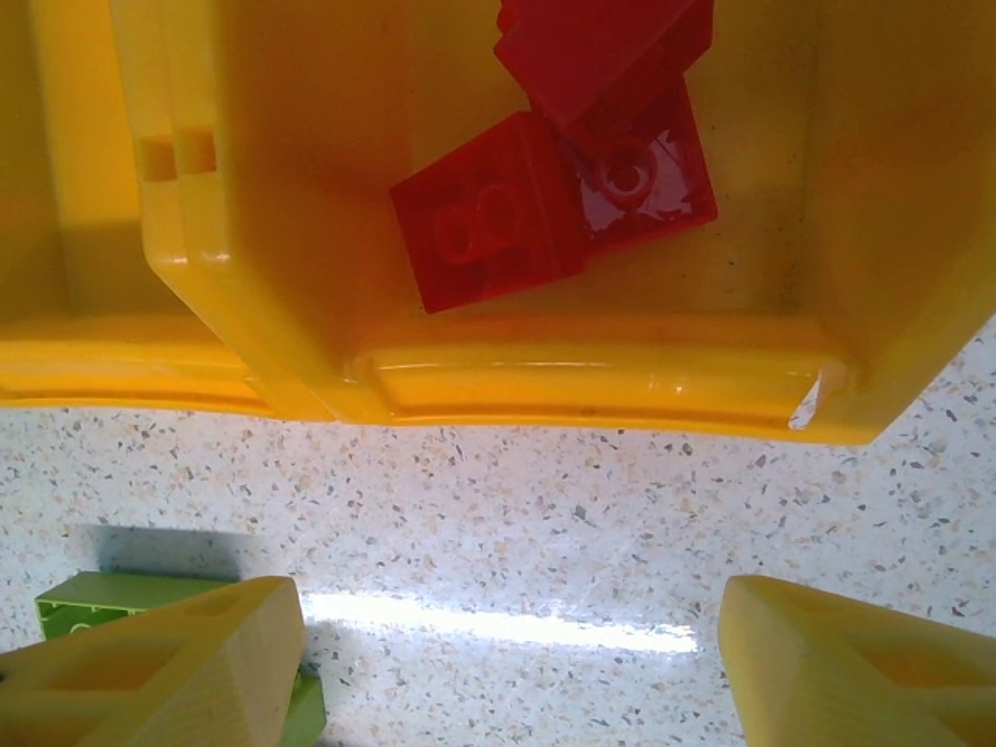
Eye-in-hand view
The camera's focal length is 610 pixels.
- Which vertical direction in the image should the gripper move in to line up with the small red plastic brick @ 492,224?
- Up
- Horizontally in the photo, is the path from the small red plastic brick @ 492,224 to the red lego @ 648,190 to the right or to the left?
- Right
